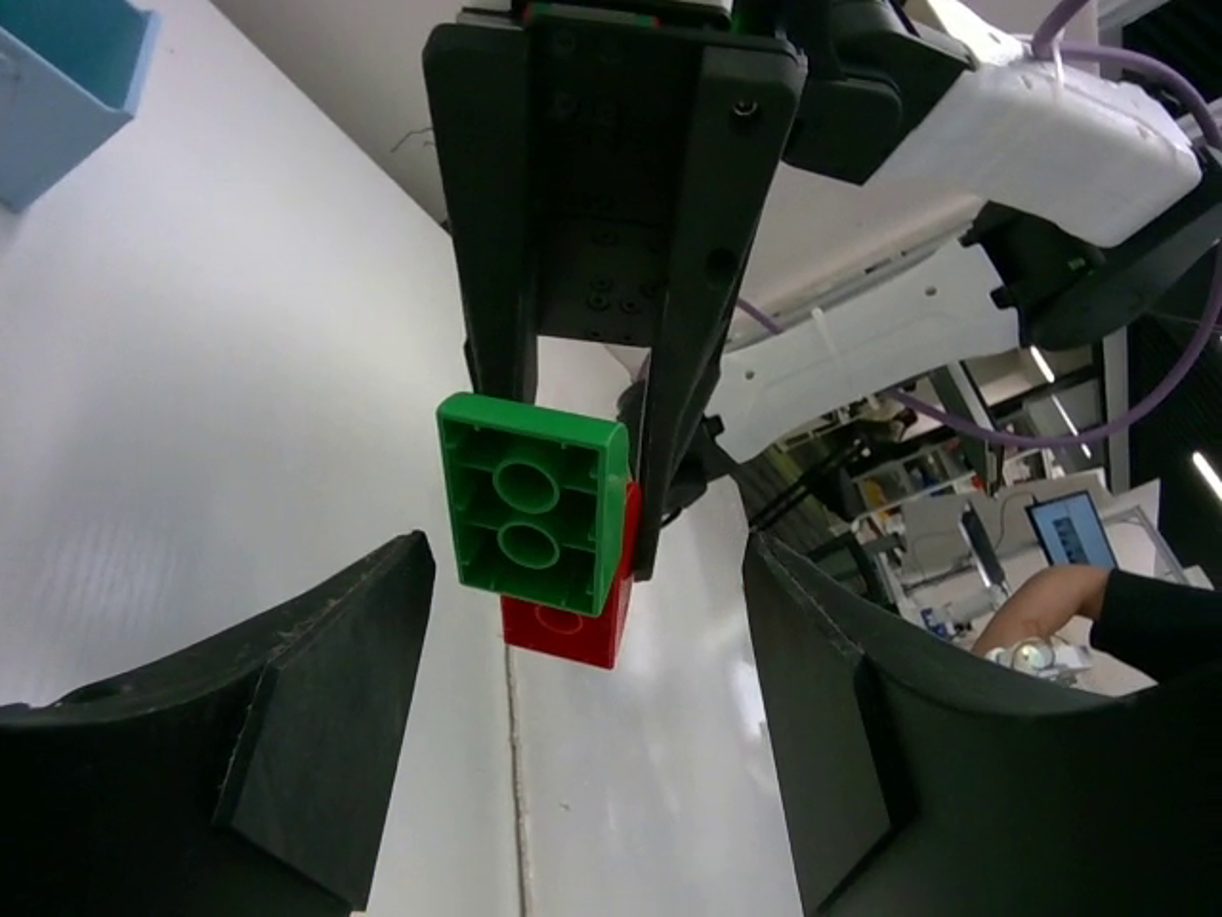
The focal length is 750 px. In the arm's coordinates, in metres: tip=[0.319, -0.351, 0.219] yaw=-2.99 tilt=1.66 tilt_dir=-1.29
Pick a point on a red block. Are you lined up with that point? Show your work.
Red block: at (566, 635)
Spot straight below the gripper: (529, 579)
Gap right in the picture ≈ 0.030 m
Gap up in the picture ≈ 0.010 m (measured parallel to the ground, though from here the point appears below the landing spot)
Picture right, in the arm's axes = (cos(yaw), sin(yaw)) = (cos(-2.99), sin(-2.99)) = (-0.989, -0.151)
Picture up, in the arm's axes = (-sin(yaw), cos(yaw)) = (0.151, -0.989)
Move = gap right × picture right + gap up × picture up = 0.030 × (-0.989, -0.151) + 0.010 × (0.151, -0.989) = (-0.028, -0.014) m
New position = tip + move = (0.319, -0.351) + (-0.028, -0.014) = (0.291, -0.365) m
Distance to move = √((-0.028)² + (-0.014)²) = 0.031 m
Lined up (within 0.02 m)? 0.031 ≥ 0.02, so no
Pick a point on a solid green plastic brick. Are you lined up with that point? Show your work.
Solid green plastic brick: at (537, 476)
Spot straight below the gripper: (529, 579)
Gap right in the picture ≈ -0.018 m
Gap up in the picture ≈ 0.006 m
Picture right, in the arm's axes = (cos(yaw), sin(yaw)) = (cos(-2.99), sin(-2.99)) = (-0.989, -0.151)
Picture up, in the arm's axes = (-sin(yaw), cos(yaw)) = (0.151, -0.989)
Move = gap right × picture right + gap up × picture up = -0.018 × (-0.989, -0.151) + 0.006 × (0.151, -0.989) = (0.019, -0.003) m
New position = tip + move = (0.319, -0.351) + (0.019, -0.003) = (0.338, -0.354) m
Distance to move = √(0.019² + (-0.003)²) = 0.019 m
Lined up (within 0.02 m)? 0.019 < 0.02, so yes
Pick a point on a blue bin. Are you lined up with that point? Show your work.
Blue bin: at (73, 56)
Spot straight below the gripper: (529, 579)
Gap right in the picture ≈ -0.160 m
Gap up in the picture ≈ 0.263 m
Picture right, in the arm's axes = (cos(yaw), sin(yaw)) = (cos(-2.99), sin(-2.99)) = (-0.989, -0.151)
Picture up, in the arm's axes = (-sin(yaw), cos(yaw)) = (0.151, -0.989)
Move = gap right × picture right + gap up × picture up = -0.160 × (-0.989, -0.151) + 0.263 × (0.151, -0.989) = (0.198, -0.236) m
New position = tip + move = (0.319, -0.351) + (0.198, -0.236) = (0.517, -0.587) m
Distance to move = √(0.198² + (-0.236)²) = 0.308 m
Lined up (within 0.02 m)? 0.308 ≥ 0.02, so no
